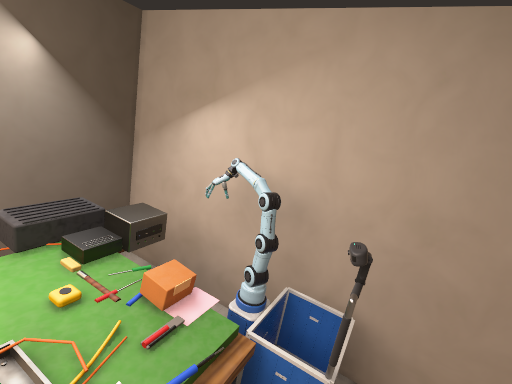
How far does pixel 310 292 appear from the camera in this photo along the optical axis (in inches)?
85.75

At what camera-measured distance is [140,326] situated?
4.220ft

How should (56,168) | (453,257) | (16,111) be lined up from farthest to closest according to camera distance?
(56,168) > (16,111) > (453,257)

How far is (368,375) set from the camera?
2.041 m

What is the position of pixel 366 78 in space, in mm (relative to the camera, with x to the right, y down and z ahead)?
(708, -727, 1768)

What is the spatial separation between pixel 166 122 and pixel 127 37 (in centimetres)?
84.3

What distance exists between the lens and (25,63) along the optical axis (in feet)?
6.559

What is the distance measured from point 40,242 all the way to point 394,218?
225.7 centimetres

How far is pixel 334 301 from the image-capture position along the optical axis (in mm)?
2090

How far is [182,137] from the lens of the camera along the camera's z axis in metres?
2.606

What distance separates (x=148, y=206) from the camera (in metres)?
2.121

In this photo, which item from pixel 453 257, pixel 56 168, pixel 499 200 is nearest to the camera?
pixel 499 200

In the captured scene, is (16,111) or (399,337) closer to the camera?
(399,337)

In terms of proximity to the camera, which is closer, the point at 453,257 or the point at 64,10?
the point at 453,257

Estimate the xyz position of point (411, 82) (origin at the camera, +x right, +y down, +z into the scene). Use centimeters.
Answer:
(93.1, -65.5, 165.2)

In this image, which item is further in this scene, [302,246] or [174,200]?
[174,200]

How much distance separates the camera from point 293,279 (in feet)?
7.337

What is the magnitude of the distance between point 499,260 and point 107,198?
3.225 meters

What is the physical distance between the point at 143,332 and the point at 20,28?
220.9 cm

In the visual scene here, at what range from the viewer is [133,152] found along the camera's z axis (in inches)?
117.34

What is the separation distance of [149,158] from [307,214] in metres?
1.765

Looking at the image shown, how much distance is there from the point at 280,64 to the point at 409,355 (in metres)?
2.233

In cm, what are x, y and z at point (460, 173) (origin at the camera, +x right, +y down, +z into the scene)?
(118.4, -10.7, 159.8)
